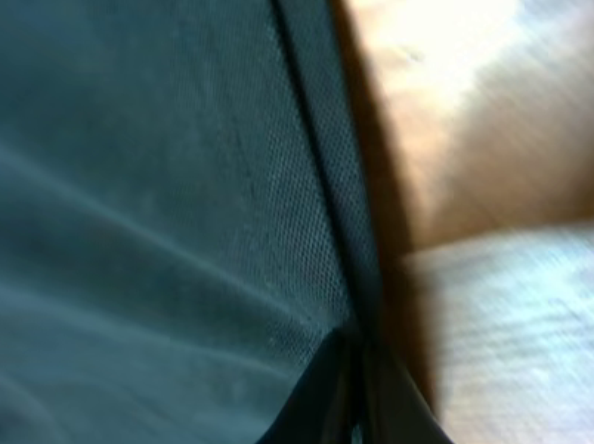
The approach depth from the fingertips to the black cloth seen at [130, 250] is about 2.4in.
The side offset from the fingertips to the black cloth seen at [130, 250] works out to 2.9in to the left.
